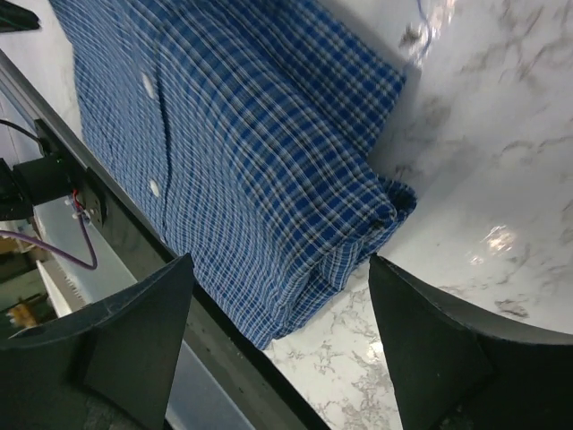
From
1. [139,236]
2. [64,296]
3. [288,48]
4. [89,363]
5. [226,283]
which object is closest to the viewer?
[89,363]

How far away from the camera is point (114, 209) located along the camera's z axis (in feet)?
1.54

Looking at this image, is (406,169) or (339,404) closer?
(406,169)

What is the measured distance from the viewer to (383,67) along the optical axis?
14.7 cm

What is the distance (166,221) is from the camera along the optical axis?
26.4 centimetres

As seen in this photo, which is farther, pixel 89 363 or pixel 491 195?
pixel 491 195

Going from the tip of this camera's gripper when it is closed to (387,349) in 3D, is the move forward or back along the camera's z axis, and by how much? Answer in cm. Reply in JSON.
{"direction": "back", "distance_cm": 2.7}

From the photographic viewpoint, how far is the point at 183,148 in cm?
19.3

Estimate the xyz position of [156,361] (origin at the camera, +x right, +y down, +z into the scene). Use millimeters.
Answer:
(-38, 43, 103)

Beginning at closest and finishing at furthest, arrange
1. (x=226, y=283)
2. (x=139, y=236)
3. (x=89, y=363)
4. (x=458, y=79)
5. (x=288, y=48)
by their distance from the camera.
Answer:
(x=89, y=363) < (x=458, y=79) < (x=288, y=48) < (x=226, y=283) < (x=139, y=236)

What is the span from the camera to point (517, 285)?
15.3cm

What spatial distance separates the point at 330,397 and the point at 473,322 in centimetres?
25.3

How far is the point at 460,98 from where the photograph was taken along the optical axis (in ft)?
0.46

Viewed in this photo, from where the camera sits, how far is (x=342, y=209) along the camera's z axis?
0.13m

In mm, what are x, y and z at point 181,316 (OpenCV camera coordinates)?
(-38, 37, 128)

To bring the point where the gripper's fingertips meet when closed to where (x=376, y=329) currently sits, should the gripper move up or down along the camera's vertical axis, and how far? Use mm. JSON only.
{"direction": "down", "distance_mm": 52}

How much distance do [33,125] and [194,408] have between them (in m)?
0.55

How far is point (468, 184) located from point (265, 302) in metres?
0.13

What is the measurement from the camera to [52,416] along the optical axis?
0.201 ft

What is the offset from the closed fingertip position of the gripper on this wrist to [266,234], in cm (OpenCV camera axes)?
(-0.6, -1.3, 0.5)

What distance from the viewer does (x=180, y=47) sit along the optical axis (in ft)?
0.49

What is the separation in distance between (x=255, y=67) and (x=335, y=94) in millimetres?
39

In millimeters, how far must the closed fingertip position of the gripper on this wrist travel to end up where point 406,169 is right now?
76

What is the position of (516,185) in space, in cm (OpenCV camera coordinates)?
(9.2, -1.2, 13.8)

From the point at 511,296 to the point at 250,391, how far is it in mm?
332

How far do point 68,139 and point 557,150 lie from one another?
0.56 m

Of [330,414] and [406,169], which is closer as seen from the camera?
[406,169]
